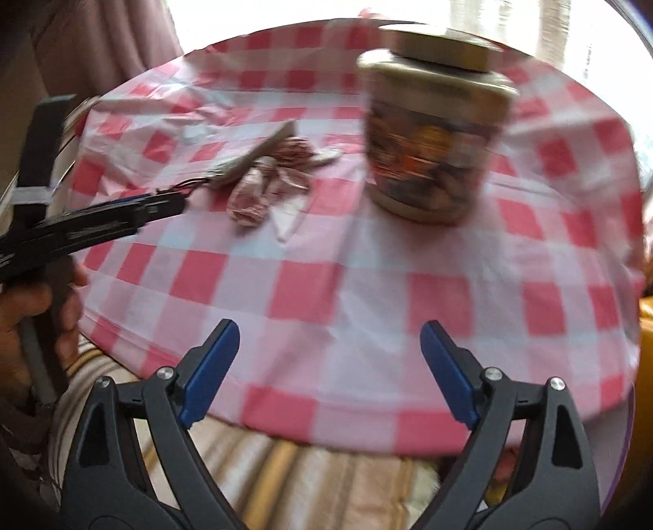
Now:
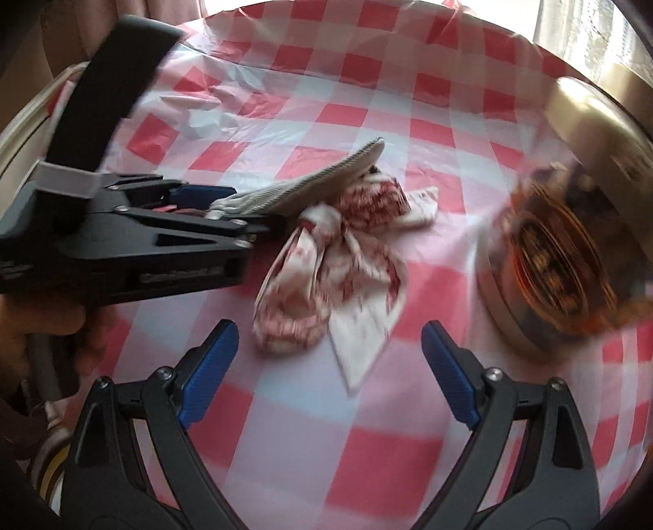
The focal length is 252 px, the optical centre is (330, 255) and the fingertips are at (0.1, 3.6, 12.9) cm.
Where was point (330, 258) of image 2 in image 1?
[271, 183]
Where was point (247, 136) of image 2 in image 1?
[225, 138]
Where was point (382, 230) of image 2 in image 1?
[301, 166]
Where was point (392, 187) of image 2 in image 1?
[302, 141]
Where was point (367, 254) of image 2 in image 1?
[291, 177]
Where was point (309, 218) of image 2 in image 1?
[255, 161]
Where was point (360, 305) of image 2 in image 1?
[286, 201]
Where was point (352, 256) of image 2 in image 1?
[281, 177]
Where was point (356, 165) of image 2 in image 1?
[281, 134]
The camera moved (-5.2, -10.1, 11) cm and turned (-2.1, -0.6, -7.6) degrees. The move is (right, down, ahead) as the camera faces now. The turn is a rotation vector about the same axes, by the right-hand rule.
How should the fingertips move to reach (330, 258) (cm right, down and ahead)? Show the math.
Match in image 1: (271, 183)
Lens distortion: too large to triangulate
Depth ≈ 14.9 cm
Right of the camera = (x − centre x) × depth ÷ focal length = (330 − 330) × 14.9 ÷ 252 = 0.0 cm
Down from the camera = (y − centre y) × depth ÷ focal length = (258 − 255) × 14.9 ÷ 252 = 0.2 cm
Offset = (right, down, depth) − fingertips = (0.0, 0.2, 14.9) − (0.1, 3.6, 12.9) = (-0.1, -3.4, 2.0) cm
Between the fingers? no
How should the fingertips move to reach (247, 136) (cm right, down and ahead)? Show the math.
Match in image 1: (225, 138)
Lens distortion: too large to triangulate
Depth ≈ 25.9 cm
Right of the camera ≈ -9.7 cm
Down from the camera ≈ -13.8 cm
Offset = (right, down, depth) − fingertips = (-9.7, -13.8, 25.9) − (0.1, 3.6, 12.9) = (-9.8, -17.4, 13.0) cm
Between the fingers? no
